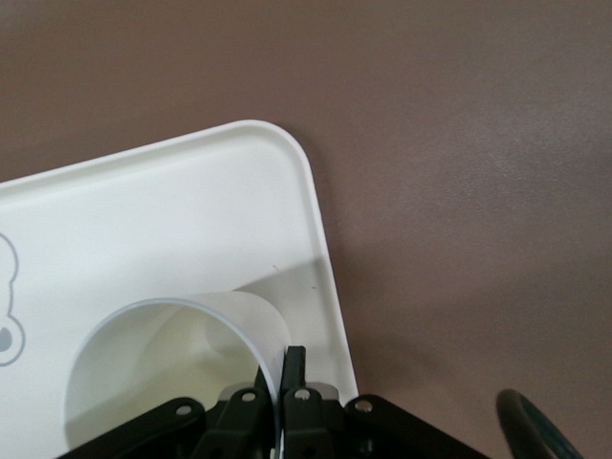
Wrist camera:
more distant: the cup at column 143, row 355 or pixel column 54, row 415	Pixel column 54, row 415
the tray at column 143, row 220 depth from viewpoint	21.1 centimeters
